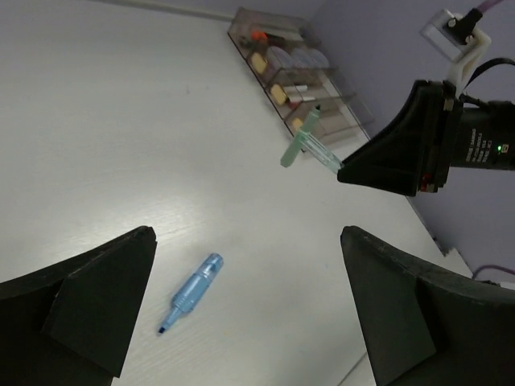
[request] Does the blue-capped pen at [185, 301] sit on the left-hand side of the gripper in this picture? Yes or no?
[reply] Yes
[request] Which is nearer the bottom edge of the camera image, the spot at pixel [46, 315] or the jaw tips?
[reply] The spot at pixel [46, 315]
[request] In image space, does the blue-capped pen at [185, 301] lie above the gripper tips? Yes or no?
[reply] No
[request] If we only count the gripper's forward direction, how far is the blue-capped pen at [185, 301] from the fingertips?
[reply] About 5 centimeters
